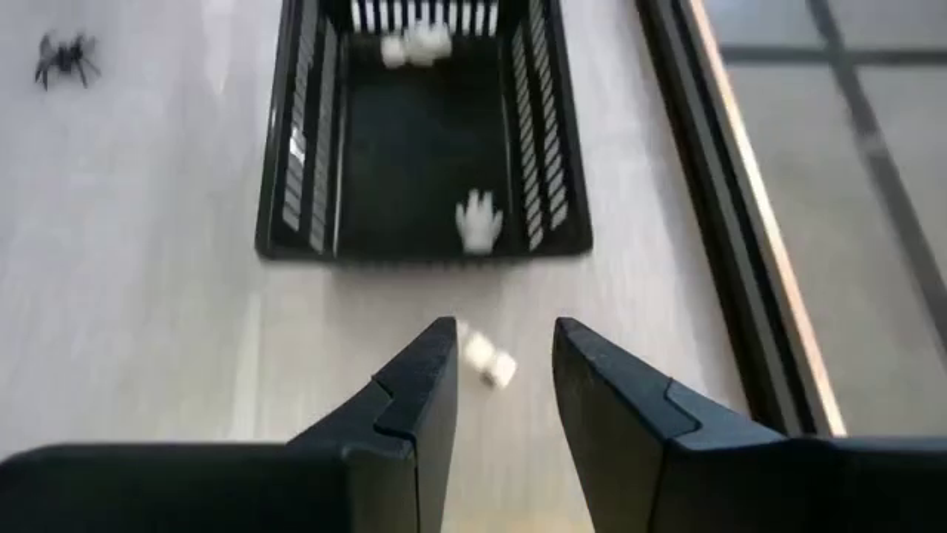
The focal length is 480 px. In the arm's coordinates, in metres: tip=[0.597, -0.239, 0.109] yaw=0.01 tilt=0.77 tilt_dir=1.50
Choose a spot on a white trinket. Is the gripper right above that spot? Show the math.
White trinket: pixel (486, 360)
Spot straight below the gripper: (479, 402)
Error right in the image ≈ 0.003 m
Error up in the image ≈ 0.017 m
Image right, in the arm's axes = (cos(yaw), sin(yaw)) = (cos(0.01), sin(0.01)) = (1.000, 0.010)
Image up, in the arm's axes = (-sin(yaw), cos(yaw)) = (-0.010, 1.000)
Move = error right × image right + error up × image up = 0.003 × (1.000, 0.010) + 0.017 × (-0.010, 1.000) = (0.003, 0.017) m
New position = tip + move = (0.597, -0.239) + (0.003, 0.017) = (0.600, -0.222) m
Distance to move = √(0.003² + 0.017²) = 0.017 m
Lined up (within 0.02 m)? 0.017 < 0.02, so yes
